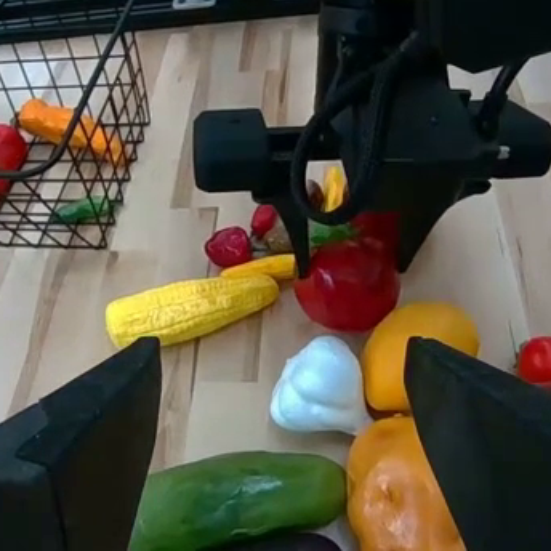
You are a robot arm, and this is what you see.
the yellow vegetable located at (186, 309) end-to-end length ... 11.9 cm.
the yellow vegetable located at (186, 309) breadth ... 3.8 cm.
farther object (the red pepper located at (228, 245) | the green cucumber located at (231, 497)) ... The red pepper.
